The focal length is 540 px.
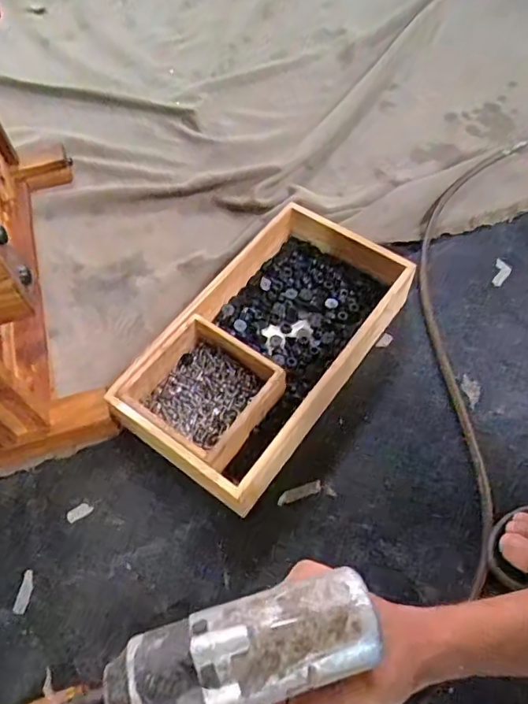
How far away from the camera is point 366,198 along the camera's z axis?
81.0 centimetres

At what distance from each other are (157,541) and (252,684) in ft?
1.269

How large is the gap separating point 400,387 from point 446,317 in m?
0.130

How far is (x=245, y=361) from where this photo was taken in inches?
25.49

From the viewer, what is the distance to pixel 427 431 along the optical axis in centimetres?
64.9

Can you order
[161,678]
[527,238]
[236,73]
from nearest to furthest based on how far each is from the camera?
[161,678] < [527,238] < [236,73]

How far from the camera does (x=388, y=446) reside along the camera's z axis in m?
0.636

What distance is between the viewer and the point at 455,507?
23.92 inches

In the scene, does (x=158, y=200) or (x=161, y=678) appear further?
(x=158, y=200)

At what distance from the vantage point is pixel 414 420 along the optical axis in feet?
2.148

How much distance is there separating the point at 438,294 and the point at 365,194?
0.647ft

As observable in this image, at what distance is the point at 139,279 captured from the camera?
2.497ft

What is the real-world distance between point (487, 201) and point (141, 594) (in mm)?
711

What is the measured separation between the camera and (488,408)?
2.173ft

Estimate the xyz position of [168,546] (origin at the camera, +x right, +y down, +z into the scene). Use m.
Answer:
(-0.107, 0.218, 0.600)

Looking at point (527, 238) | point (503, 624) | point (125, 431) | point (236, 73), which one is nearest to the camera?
point (503, 624)

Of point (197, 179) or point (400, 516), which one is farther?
point (197, 179)

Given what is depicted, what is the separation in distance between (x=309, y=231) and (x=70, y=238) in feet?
1.267

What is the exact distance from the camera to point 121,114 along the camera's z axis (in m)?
0.991

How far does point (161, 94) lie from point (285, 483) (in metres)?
0.824

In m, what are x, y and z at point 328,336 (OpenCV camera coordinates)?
(0.083, -0.020, 0.692)

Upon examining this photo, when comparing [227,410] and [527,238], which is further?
[527,238]

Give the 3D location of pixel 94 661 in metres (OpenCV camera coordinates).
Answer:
(-0.169, 0.310, 0.538)
